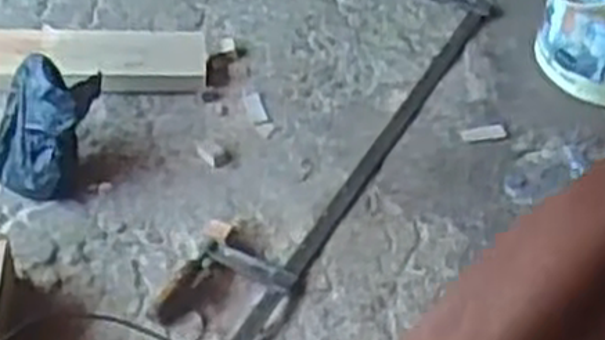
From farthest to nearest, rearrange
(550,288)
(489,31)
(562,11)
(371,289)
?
(489,31), (562,11), (371,289), (550,288)

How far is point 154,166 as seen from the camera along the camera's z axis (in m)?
1.75

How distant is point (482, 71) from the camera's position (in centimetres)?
199.3

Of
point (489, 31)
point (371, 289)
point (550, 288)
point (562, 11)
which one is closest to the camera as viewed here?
point (550, 288)

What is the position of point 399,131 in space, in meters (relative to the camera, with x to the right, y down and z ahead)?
(0.168, -0.066, 1.849)

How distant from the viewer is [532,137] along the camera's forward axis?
1868 millimetres

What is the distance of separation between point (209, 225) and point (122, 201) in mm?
148

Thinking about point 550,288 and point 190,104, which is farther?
point 190,104

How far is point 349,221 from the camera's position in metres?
1.68

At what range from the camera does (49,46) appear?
1863 mm

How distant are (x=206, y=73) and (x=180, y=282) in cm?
46.5

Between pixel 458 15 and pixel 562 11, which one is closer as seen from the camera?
pixel 562 11

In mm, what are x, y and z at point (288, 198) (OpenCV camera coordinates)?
(-22, 46, 1725)

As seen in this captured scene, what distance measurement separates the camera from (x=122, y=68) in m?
1.86

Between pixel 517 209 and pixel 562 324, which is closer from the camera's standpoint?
pixel 562 324

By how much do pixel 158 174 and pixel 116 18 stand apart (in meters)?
0.43

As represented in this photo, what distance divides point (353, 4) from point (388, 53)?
165 millimetres

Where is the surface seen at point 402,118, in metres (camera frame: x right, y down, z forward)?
(0.176, -0.092, 1.874)

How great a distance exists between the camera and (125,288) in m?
1.61

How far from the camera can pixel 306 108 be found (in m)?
1.86

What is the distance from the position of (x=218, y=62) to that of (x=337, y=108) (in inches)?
9.08

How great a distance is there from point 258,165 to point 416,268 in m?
0.33

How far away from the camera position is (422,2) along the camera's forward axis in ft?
6.91
